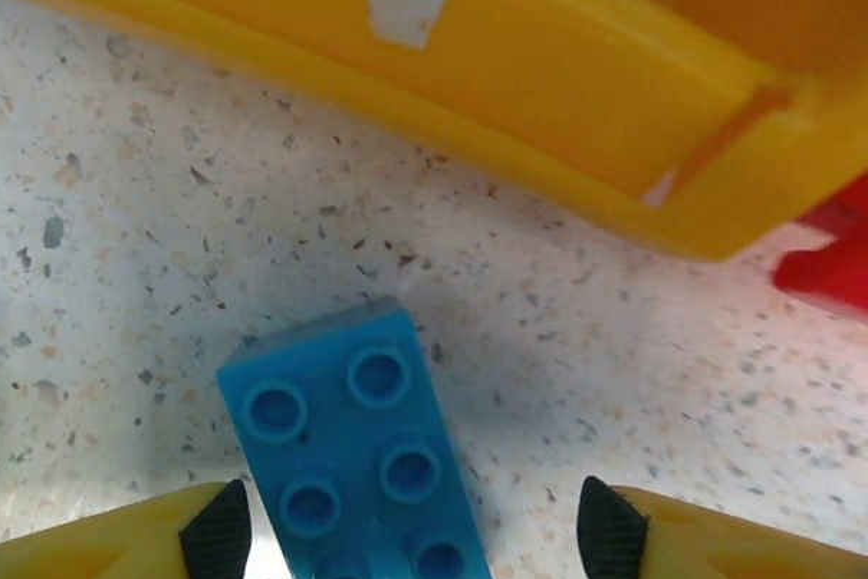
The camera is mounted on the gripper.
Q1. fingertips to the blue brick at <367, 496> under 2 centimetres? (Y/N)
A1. Y

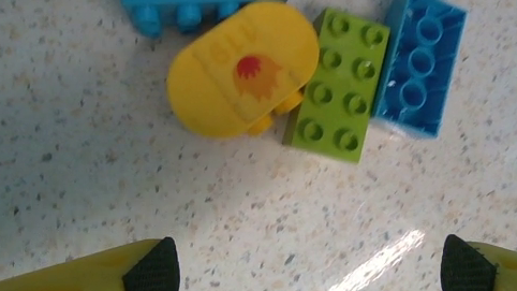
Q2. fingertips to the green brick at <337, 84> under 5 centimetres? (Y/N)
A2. N

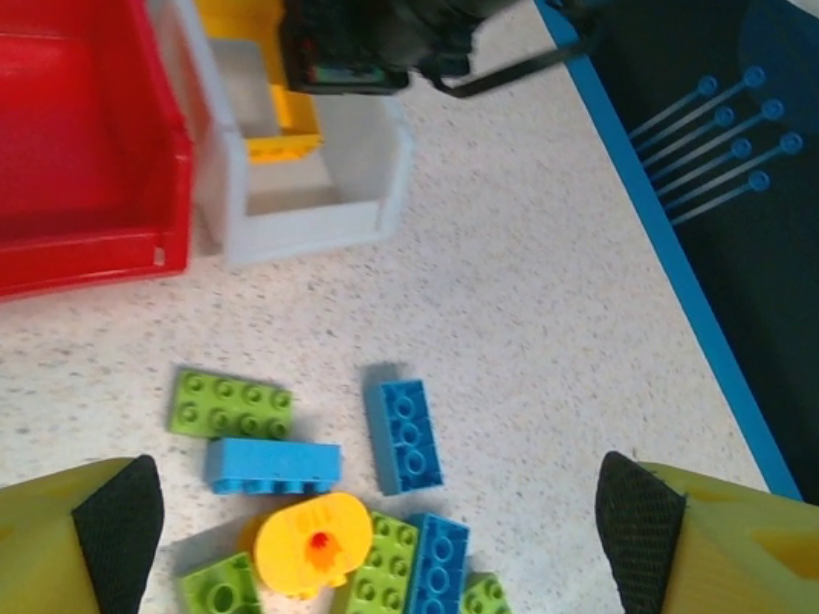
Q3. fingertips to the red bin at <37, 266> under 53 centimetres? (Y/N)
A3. Y

